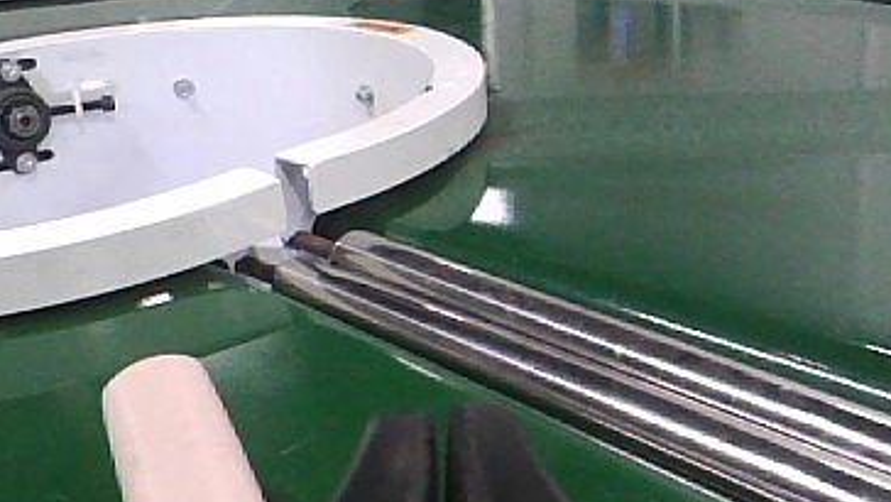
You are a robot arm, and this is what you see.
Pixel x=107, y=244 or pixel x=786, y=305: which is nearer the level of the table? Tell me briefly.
The one that's lower is pixel x=786, y=305.
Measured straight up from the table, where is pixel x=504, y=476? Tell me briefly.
Relative to the table, the height of pixel x=504, y=476 is 19.6 cm.
